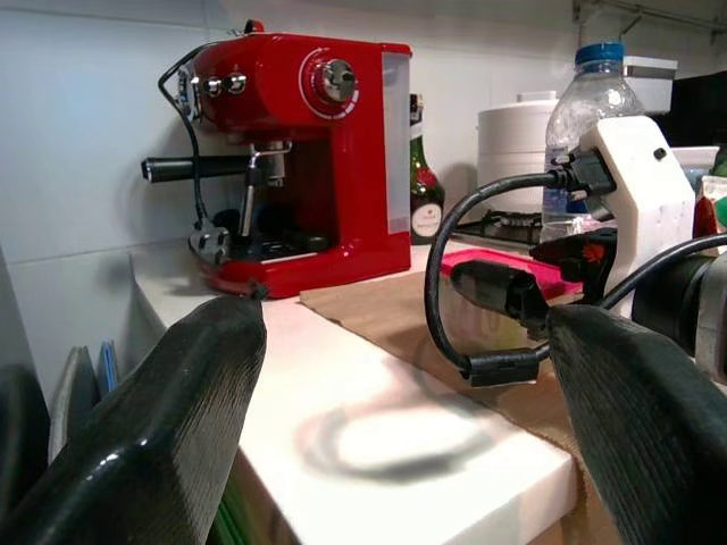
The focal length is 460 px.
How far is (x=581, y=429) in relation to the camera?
89 millimetres

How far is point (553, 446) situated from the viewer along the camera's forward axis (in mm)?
237

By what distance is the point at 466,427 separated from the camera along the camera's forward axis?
10.12 inches

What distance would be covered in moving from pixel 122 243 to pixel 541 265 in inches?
21.66

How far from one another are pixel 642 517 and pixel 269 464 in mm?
200

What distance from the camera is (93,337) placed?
0.622 m

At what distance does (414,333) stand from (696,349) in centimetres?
22.3

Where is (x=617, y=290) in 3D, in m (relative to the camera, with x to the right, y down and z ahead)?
(0.109, 0.008, 0.202)

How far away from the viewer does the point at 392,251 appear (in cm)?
59.1

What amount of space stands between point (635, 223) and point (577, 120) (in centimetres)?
15.9

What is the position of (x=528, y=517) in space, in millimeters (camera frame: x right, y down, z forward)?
(76, 116, 220)

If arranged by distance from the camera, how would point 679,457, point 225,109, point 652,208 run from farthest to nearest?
point 225,109 → point 652,208 → point 679,457

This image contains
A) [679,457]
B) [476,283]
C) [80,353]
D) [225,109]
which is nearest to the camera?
[679,457]

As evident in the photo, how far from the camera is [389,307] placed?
0.465 m

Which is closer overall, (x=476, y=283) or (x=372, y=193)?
(x=476, y=283)

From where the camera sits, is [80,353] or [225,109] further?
[80,353]

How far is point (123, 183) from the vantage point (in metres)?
0.612

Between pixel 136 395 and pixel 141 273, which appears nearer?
pixel 136 395

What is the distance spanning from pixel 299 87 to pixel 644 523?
19.20 inches

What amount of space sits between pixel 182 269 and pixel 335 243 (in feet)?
0.788

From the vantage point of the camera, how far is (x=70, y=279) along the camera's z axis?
59.5 centimetres

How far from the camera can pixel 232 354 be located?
7.8 cm

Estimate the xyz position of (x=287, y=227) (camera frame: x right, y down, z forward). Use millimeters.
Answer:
(-106, -59, 621)
